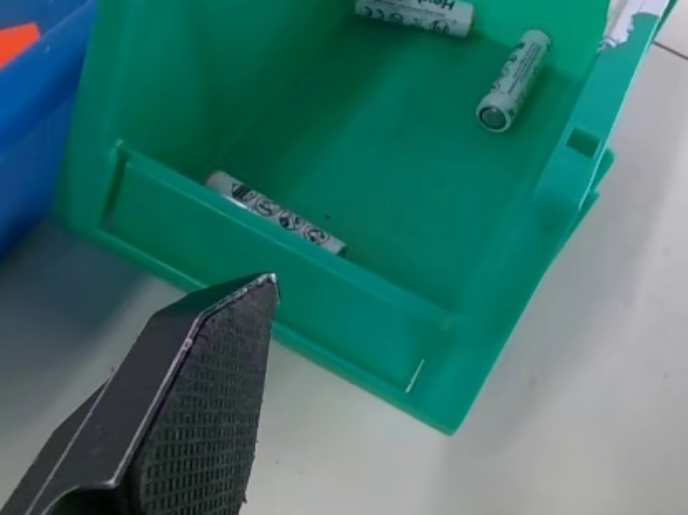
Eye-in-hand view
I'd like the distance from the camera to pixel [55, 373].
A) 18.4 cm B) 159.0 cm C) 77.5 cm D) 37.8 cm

A)

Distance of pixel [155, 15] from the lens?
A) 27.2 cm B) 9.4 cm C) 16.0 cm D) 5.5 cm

C)

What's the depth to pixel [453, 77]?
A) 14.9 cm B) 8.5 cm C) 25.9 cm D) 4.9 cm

C)

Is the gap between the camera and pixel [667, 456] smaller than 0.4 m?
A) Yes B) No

A)

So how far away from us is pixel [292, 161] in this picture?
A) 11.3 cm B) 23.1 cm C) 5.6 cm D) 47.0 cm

B)

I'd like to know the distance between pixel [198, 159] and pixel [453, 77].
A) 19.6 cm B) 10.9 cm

B)

